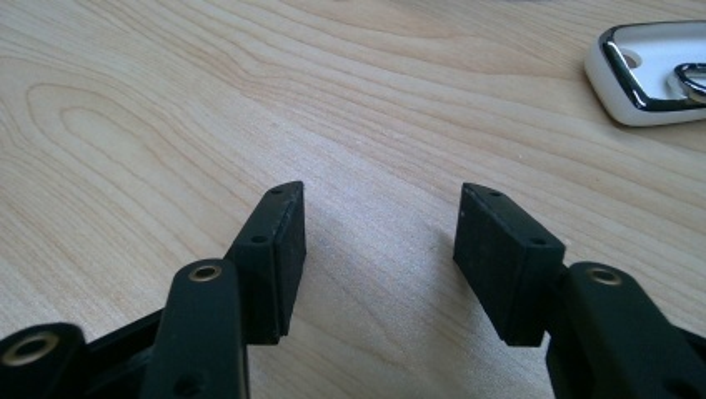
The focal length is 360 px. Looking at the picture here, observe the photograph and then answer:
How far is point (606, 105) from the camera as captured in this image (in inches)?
5.23

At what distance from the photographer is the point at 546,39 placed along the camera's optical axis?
0.522 ft

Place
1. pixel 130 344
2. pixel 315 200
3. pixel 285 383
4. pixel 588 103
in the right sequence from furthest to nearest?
pixel 588 103 > pixel 315 200 > pixel 285 383 > pixel 130 344

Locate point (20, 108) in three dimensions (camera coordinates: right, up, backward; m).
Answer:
(-0.127, 0.035, -0.138)

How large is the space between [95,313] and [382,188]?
0.300 feet

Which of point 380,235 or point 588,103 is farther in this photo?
point 588,103

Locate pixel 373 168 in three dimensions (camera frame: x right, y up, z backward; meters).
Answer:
(0.007, 0.010, -0.124)

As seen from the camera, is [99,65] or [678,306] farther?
[99,65]

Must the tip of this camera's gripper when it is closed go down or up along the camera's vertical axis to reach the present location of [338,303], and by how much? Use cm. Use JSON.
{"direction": "down", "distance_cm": 2.3}

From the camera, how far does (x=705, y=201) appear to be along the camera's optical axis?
11.8cm

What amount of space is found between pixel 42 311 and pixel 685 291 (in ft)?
0.600

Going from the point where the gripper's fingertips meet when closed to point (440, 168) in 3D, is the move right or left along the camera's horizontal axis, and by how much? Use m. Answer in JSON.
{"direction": "right", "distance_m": 0.021}

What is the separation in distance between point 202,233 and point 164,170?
1.17 inches

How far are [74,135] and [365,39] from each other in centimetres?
12.0

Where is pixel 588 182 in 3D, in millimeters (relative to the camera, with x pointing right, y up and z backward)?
(80, 6, -122)

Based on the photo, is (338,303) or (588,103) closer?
(338,303)

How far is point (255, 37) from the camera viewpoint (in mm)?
158

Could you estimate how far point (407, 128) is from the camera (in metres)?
0.133

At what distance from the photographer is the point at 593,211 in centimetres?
11.6

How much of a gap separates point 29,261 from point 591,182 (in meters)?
0.181

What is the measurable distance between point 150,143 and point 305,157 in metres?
0.057

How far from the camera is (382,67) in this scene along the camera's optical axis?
14.9 cm

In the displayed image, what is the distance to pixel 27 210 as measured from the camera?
0.117m

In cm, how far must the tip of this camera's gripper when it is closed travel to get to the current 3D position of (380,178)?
1.7

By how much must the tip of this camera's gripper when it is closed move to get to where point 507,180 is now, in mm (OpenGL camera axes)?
(43, 13, -10)

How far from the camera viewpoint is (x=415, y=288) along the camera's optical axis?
0.342ft

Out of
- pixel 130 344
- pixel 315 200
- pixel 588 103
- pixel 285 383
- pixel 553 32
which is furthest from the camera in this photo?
pixel 553 32
